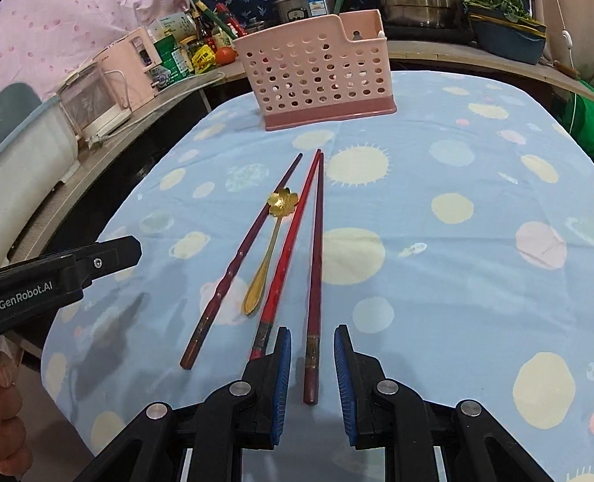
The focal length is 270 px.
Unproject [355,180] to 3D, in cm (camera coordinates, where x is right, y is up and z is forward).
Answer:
(5.2, 5.6, 24.2)

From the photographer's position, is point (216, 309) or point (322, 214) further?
point (322, 214)

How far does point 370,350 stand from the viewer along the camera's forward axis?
0.141 metres

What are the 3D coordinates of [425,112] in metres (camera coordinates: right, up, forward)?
(0.165, 0.174, 0.306)

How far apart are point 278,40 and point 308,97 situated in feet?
0.293

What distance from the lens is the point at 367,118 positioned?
32.1 centimetres

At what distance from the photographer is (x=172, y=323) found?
19.3 cm

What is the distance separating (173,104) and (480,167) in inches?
23.37

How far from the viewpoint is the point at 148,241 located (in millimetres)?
276

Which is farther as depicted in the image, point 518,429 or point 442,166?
point 442,166

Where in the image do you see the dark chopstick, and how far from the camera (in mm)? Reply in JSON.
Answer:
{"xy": [315, 254], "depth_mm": 197}

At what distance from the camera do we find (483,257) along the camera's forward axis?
15.5 centimetres

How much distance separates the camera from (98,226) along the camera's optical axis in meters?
0.614

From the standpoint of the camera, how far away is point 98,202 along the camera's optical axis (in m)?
0.575

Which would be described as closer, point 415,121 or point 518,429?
point 518,429

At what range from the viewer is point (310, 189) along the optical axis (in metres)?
0.251

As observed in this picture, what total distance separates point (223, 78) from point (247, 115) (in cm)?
30.6

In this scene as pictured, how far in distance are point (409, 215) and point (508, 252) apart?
82 mm
